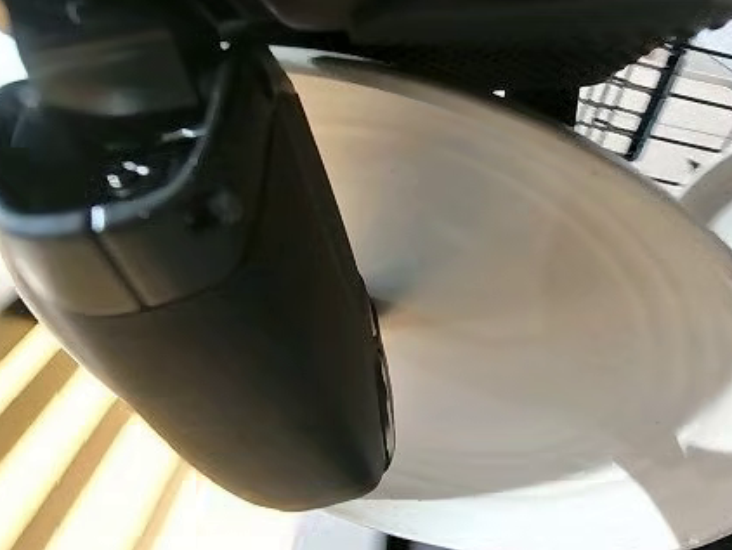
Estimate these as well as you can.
estimated depth of the point at 417,233: 114 mm.
the point at 70,44/the point at 644,372 farther from lens: The point at 644,372.
the point at 170,228 observed depth: 54 mm.
camera depth of the point at 231,465: 83 mm.
the point at 469,59 depth from viewpoint: 66 mm.
camera depth of the point at 649,316: 115 mm.
